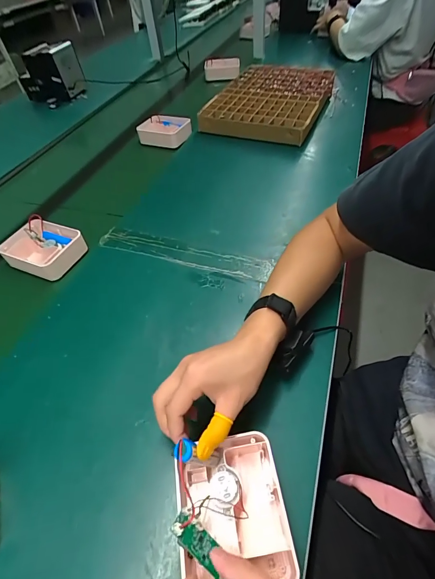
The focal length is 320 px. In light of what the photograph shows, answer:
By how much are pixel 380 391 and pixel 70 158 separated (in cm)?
129.0

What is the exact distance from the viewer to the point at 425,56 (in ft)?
3.898

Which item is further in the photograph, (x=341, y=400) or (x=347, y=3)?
(x=347, y=3)

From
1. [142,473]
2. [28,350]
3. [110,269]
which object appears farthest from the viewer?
[110,269]

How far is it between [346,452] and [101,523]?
0.331 metres

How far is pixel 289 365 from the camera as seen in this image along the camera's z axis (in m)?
0.396

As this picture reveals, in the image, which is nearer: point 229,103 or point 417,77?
point 229,103

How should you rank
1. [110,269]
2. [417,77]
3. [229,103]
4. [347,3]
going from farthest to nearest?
[347,3] → [417,77] → [229,103] → [110,269]

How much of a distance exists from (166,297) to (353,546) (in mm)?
402

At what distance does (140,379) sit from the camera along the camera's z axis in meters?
0.431

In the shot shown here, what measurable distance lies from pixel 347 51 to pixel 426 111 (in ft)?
1.616

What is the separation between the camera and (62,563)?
1.018 feet

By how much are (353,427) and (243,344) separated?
0.245 metres

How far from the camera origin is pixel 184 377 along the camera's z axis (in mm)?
320

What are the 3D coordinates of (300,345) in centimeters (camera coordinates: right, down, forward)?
(10.5, 7.1, 40.5)

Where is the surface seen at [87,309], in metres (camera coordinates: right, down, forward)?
(-0.204, 0.032, 0.505)

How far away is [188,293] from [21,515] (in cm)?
33.4

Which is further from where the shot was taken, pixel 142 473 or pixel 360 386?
pixel 360 386

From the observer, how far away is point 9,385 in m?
0.428

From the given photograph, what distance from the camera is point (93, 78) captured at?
3.827 ft

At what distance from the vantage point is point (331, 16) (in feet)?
4.300

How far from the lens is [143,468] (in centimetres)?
36.3

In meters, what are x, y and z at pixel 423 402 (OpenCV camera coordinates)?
(0.243, 0.133, 0.380)
